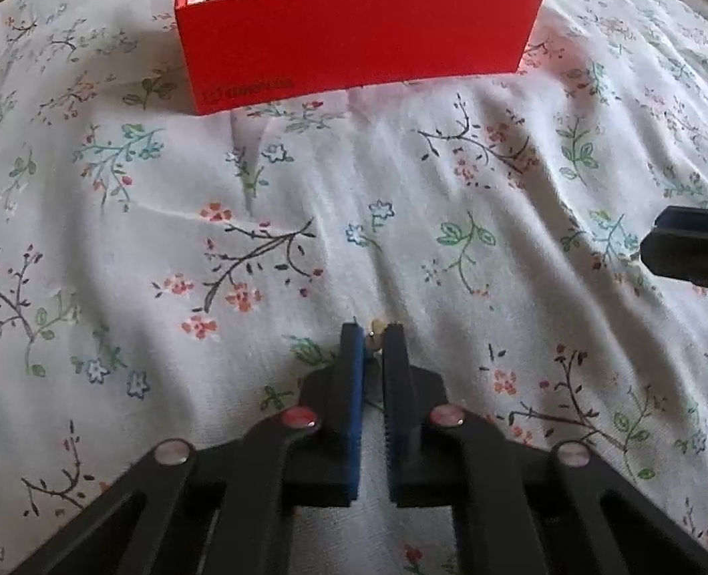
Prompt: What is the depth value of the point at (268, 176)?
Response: 0.15 meters from the camera.

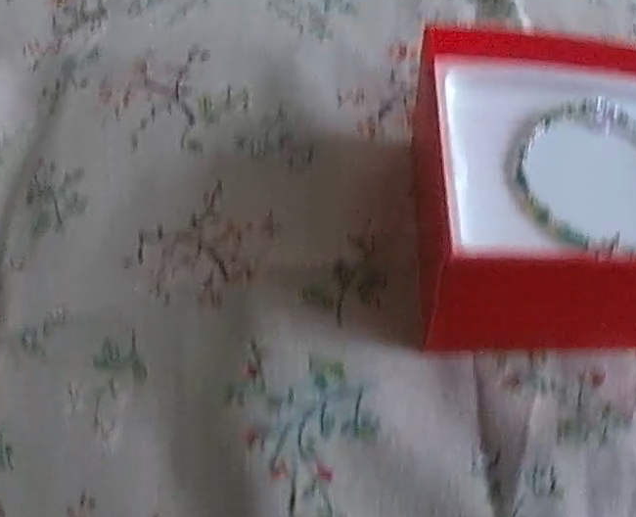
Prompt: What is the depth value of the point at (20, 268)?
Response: 0.23 meters from the camera.

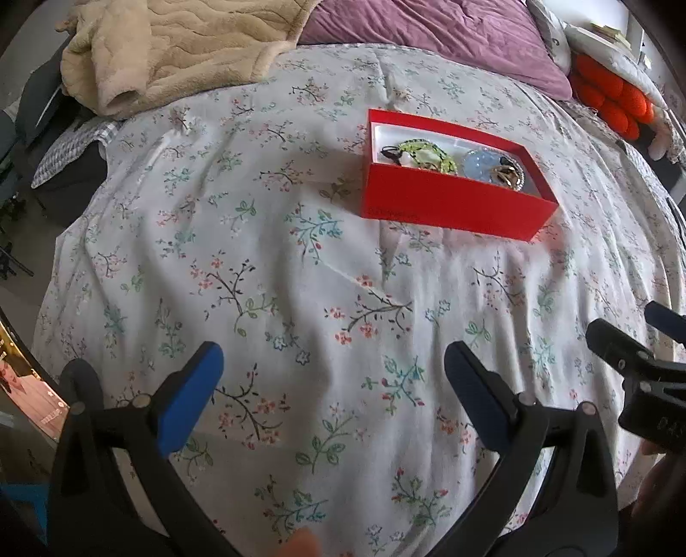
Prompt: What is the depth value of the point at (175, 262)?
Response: 0.20 meters from the camera.

